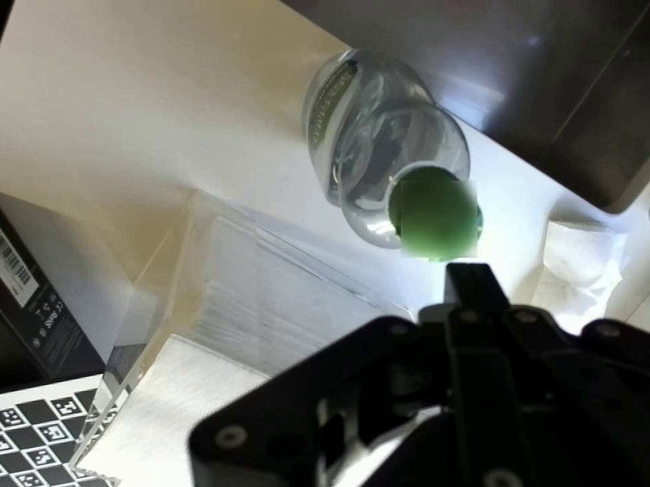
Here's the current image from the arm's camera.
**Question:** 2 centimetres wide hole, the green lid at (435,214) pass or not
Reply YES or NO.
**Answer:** NO

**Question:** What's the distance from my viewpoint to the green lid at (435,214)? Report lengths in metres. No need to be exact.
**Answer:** Maybe 0.17 metres.

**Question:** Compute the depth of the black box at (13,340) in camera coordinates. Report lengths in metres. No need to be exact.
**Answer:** It's about 0.32 metres away.

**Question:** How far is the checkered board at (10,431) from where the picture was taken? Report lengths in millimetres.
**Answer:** That's 331 millimetres.

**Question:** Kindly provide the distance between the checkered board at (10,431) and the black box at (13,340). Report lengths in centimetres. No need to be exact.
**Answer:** Just about 7 centimetres.

